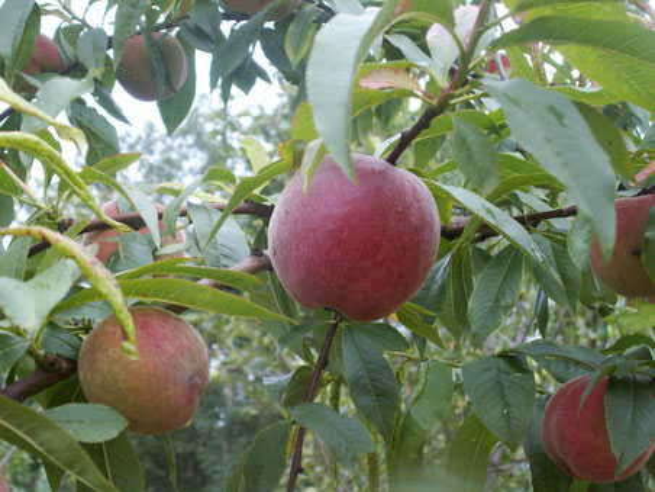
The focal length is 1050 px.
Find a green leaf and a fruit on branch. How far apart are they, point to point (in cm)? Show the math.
Green leaf: at (178, 296), depth ≈ 47.6 cm
Fruit on branch: at (354, 238), depth ≈ 44.8 cm
Difference across the image ≈ 8.3 cm
Depth difference = 47.6 - 44.8 = 2.8 cm
Total distance = sqrt(difference across the image^2 + depth difference^2) = sqrt(8.3^2 + 2.8^2) = 8.8 cm
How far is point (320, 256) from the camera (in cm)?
45.3
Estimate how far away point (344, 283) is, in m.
0.457
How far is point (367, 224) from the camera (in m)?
0.448
